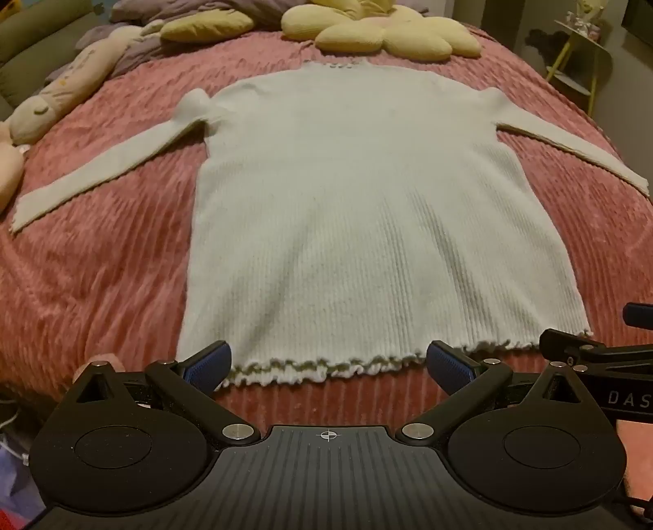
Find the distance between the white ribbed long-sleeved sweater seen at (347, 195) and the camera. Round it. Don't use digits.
twenty-nine centimetres
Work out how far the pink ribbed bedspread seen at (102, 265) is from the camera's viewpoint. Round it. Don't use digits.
twenty-six centimetres
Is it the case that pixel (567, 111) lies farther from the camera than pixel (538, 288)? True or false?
true
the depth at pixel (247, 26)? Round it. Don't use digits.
sixty-nine centimetres
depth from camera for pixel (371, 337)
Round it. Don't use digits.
twenty-three centimetres
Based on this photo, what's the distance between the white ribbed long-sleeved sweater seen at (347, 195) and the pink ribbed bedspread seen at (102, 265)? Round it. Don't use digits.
twenty-seven centimetres
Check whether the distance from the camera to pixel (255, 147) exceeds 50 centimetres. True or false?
false
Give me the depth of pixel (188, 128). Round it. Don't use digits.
thirty-six centimetres
